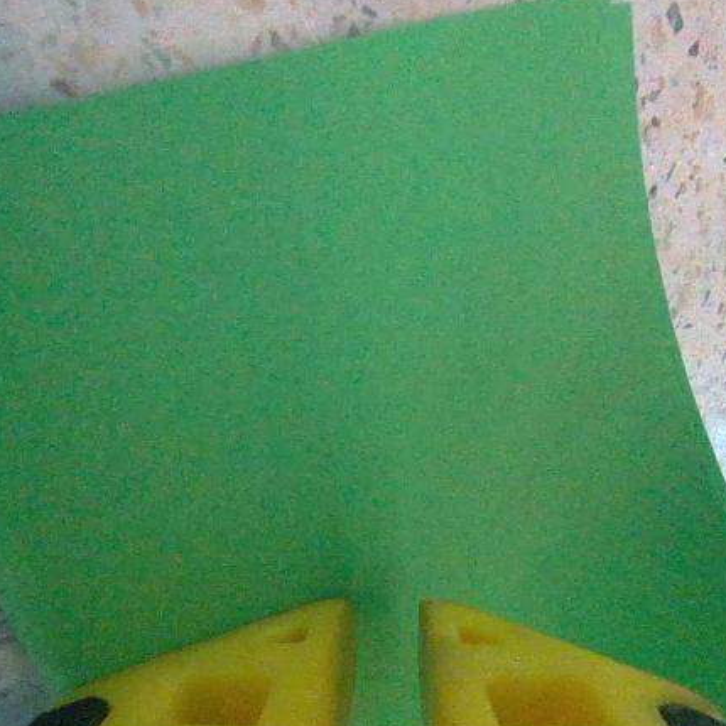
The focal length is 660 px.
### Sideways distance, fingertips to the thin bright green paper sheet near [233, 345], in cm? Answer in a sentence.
The horizontal offset in the image from the tool tip to the thin bright green paper sheet is 1.5 cm to the left.

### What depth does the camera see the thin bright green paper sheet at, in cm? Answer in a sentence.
The range from the camera to the thin bright green paper sheet is 6.8 cm.

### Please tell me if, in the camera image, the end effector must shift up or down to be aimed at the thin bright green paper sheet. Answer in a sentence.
For the jaws to point directly at the thin bright green paper sheet, the camera frame direction is up.

